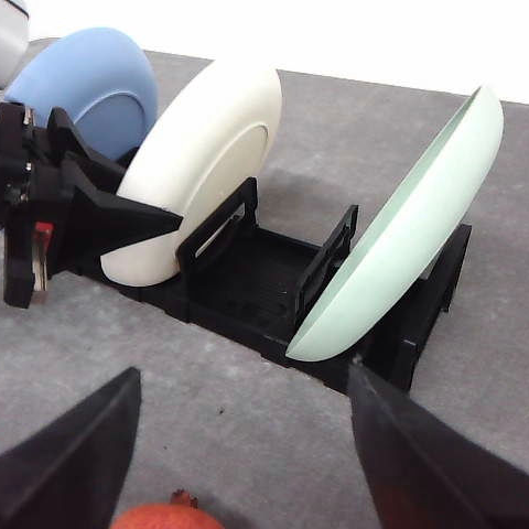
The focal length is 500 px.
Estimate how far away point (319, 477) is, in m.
0.307
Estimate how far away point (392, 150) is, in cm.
57.2
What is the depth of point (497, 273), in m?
0.416
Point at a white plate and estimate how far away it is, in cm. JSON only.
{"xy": [430, 201], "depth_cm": 22.1}
